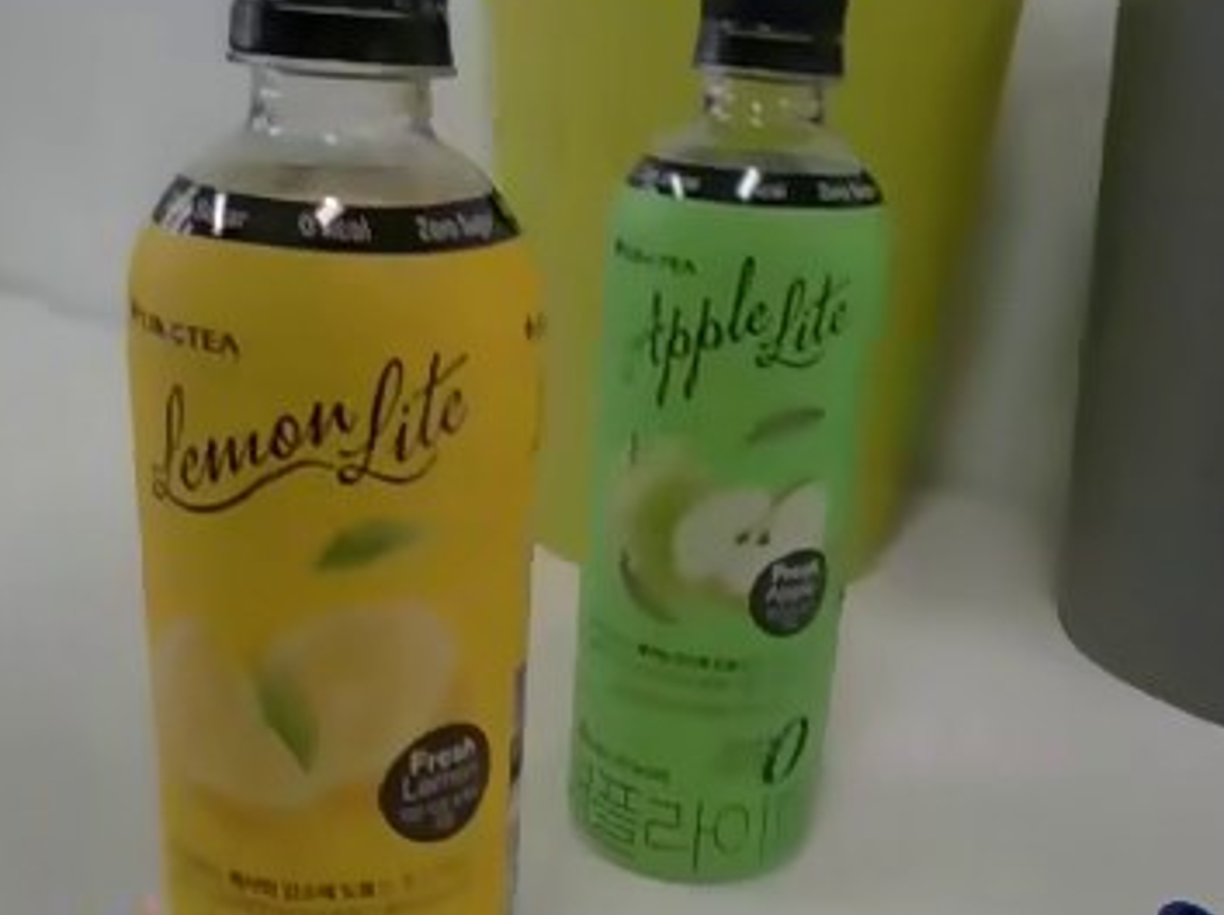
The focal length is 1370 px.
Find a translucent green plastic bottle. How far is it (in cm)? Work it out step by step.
Pixel: (747, 279)
Edge pixels: (603, 409), (851, 431)
Size in the image = √((851 - 603)² + (431 - 409)²) = 249 px
Physical size ≈ 5.4 cm
Distance = focal length · physical size / size in the image = 1370 · 5.4 / 249 = 29.7 cm
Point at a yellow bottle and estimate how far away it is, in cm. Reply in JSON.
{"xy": [331, 365], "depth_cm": 18.4}
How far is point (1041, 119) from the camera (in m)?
0.55
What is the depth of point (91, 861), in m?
0.32
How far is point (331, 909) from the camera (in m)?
0.22
